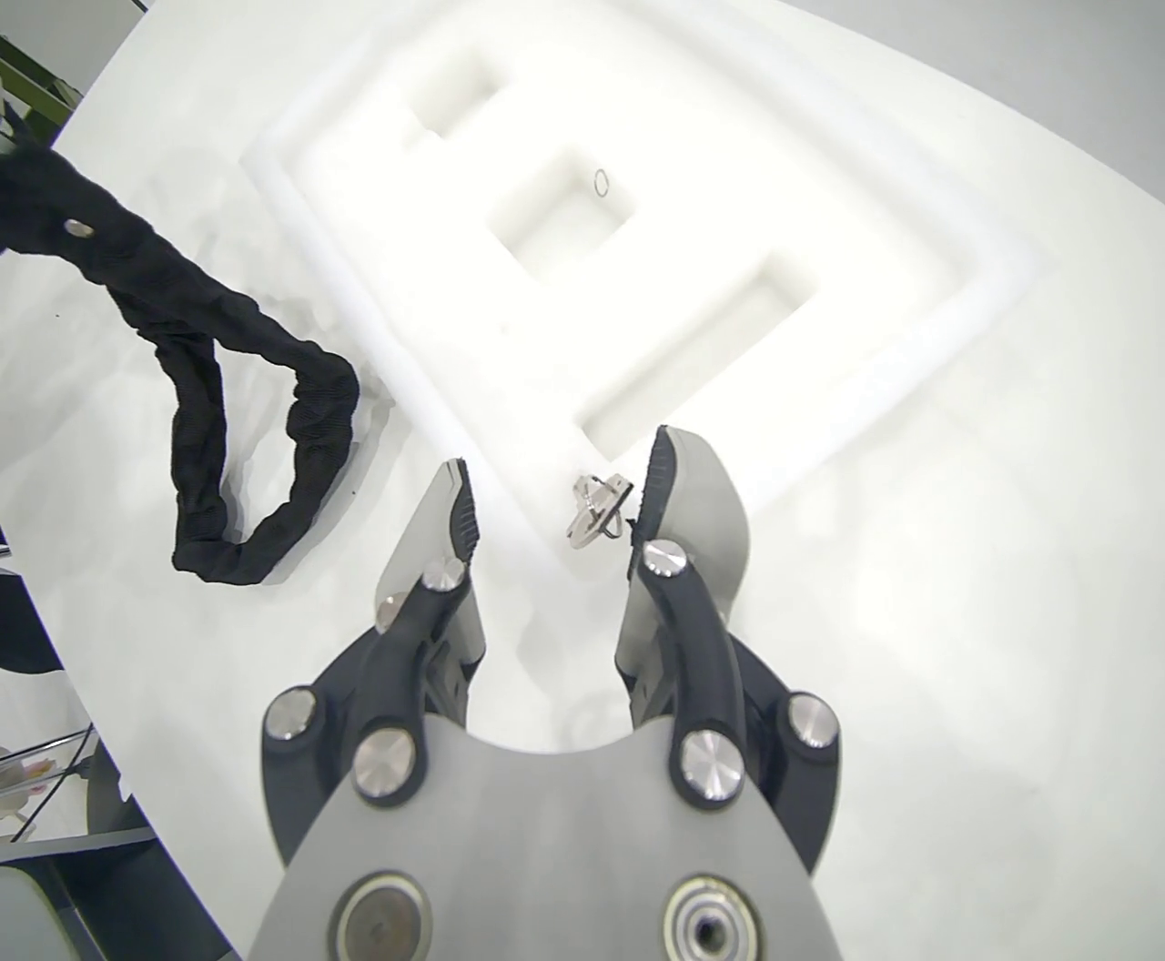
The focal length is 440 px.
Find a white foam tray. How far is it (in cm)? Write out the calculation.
Position in the image: (770, 268)
Edge pixels: (395, 397), (815, 74)
Size in the image = √((815 - 395)² + (397 - 74)²) = 530 px
Real size ≈ 21.5 cm
Distance = focal length · real size / size in the image = 440 · 21.5 / 530 = 17.8 cm
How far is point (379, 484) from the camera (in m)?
0.229
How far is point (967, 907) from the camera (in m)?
0.144
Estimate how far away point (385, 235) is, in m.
0.200
